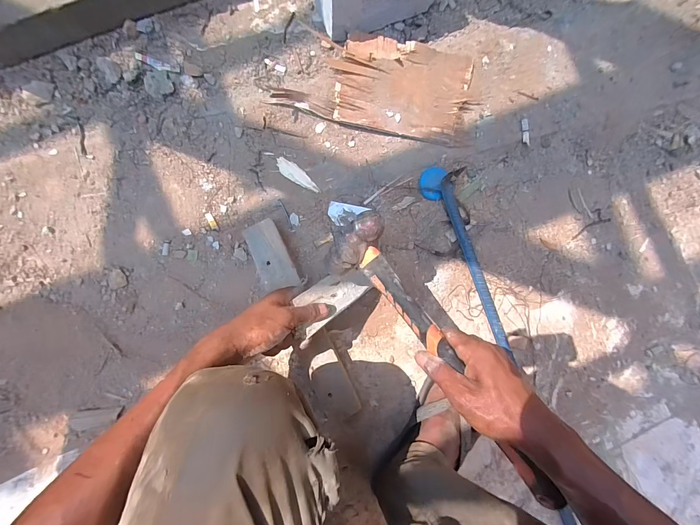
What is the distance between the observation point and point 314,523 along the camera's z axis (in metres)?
0.237

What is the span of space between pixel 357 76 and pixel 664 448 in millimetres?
820

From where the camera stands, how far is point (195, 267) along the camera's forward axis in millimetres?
501

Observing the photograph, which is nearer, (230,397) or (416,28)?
(230,397)

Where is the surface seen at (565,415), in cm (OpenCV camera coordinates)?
(36.8, 26.2, 52.9)

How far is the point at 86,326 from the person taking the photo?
0.482 meters

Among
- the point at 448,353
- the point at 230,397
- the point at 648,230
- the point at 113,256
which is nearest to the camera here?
the point at 230,397

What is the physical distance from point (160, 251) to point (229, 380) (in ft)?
1.132

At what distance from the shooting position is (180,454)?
212 mm

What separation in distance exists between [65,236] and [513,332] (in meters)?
0.741

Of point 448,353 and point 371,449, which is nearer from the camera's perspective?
point 448,353

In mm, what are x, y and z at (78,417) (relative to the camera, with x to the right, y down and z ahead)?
(-414, 237, 473)

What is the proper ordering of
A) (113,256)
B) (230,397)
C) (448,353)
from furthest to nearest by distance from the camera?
(113,256), (448,353), (230,397)

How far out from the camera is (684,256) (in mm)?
547

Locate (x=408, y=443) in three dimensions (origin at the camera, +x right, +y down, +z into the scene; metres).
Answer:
(0.087, 0.266, 0.455)

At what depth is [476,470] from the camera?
1.684ft

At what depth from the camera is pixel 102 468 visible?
0.792ft

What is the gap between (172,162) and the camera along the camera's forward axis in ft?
1.634

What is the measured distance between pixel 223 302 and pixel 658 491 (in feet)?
2.653

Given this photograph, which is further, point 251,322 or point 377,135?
point 377,135

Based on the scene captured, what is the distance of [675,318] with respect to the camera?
0.545m

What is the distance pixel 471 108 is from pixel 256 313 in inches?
18.53

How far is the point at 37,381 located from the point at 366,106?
2.167ft
